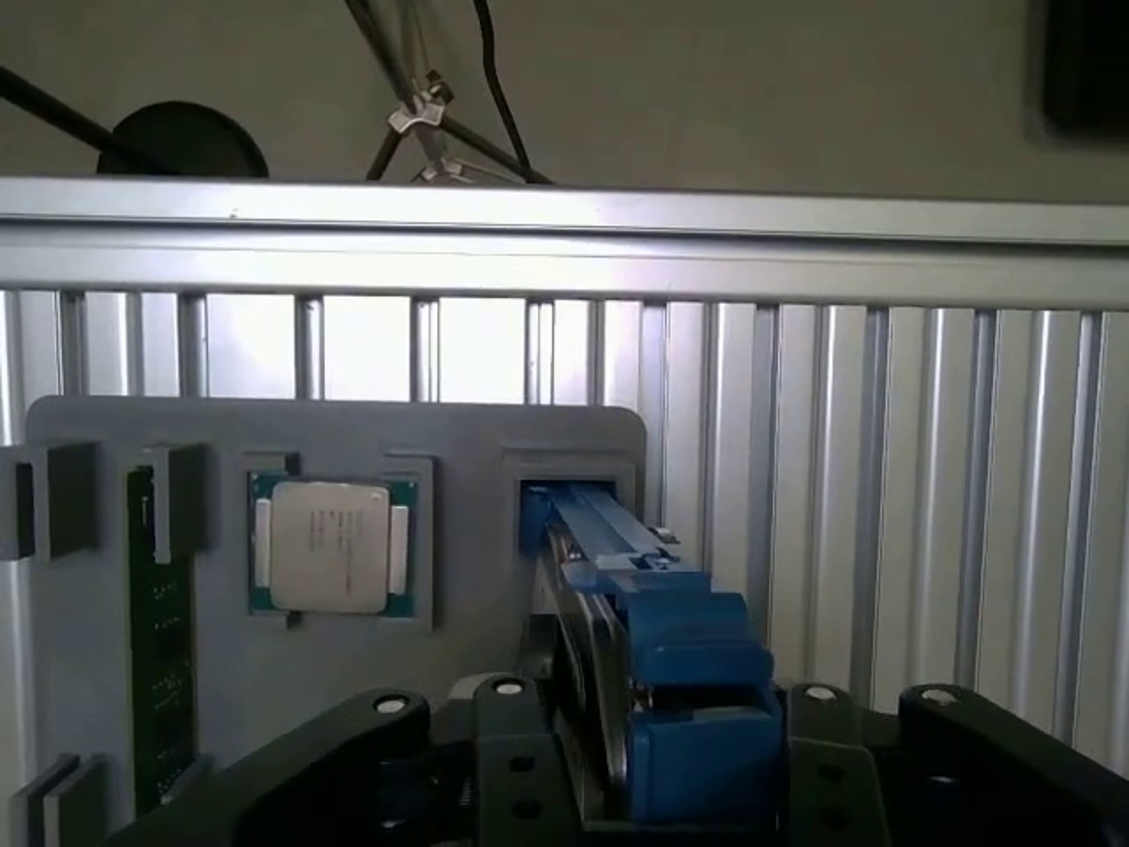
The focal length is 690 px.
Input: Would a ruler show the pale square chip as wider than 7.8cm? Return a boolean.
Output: false
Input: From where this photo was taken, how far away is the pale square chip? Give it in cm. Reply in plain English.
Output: Estimated at 21.9cm.
